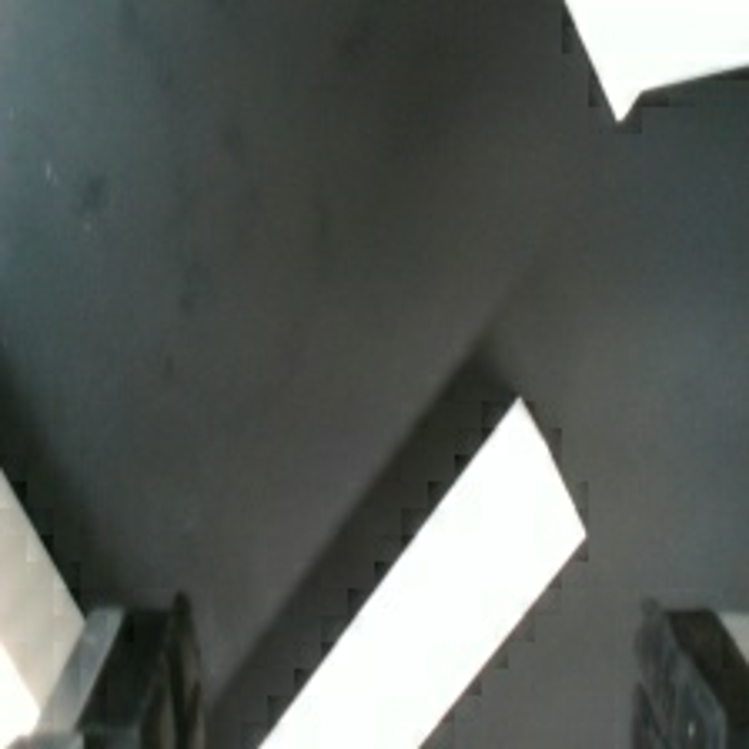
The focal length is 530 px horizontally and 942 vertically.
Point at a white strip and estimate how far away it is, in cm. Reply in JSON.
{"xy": [509, 523], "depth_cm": 15.6}
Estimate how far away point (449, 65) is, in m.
0.17
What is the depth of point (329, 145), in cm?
17.4
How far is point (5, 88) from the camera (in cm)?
17.3
